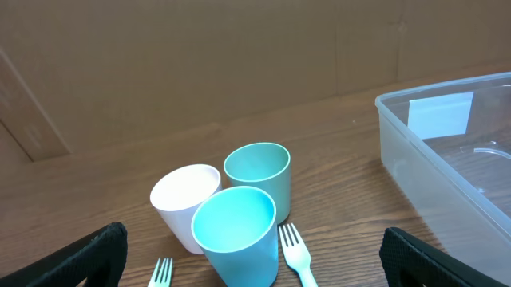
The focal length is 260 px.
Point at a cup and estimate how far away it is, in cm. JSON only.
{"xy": [185, 187], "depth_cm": 30.4}
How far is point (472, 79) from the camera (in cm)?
32.7
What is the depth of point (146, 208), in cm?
39.0
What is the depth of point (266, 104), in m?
0.608
